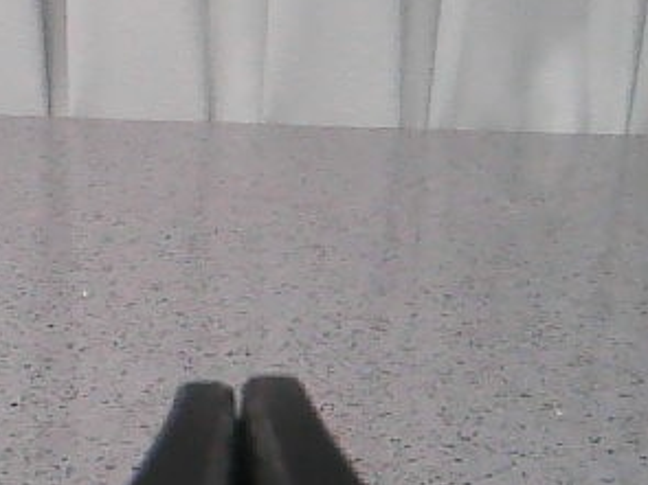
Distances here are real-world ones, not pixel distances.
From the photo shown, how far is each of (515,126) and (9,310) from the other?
0.445 metres

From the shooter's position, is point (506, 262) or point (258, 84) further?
point (258, 84)

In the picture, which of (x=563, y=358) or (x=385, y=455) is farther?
(x=563, y=358)

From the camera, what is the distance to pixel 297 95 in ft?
2.536

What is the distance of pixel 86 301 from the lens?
0.474 m

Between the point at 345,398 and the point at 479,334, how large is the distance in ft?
0.274

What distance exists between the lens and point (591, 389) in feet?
1.402

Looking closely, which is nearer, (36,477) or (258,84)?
(36,477)

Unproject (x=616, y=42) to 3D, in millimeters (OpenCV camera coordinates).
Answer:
(206, -143, 787)

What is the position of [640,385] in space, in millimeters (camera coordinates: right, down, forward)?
(120, 54, 434)

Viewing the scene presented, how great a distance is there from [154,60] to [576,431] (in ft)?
1.503

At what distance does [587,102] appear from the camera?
0.801m

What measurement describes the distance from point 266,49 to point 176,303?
0.326m

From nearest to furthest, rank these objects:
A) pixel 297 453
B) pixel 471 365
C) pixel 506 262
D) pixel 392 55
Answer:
pixel 297 453 → pixel 471 365 → pixel 506 262 → pixel 392 55

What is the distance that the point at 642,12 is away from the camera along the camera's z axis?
77.6cm

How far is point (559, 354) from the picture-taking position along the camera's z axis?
45.5 cm

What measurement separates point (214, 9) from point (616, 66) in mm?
290

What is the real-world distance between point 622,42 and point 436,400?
45.7cm

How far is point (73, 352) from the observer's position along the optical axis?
0.427m

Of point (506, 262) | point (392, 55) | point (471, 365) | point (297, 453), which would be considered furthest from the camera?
point (392, 55)

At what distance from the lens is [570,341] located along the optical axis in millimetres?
467

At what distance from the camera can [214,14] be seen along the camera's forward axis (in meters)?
0.757

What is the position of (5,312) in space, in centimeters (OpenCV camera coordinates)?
(-13.7, 3.0, 45.9)
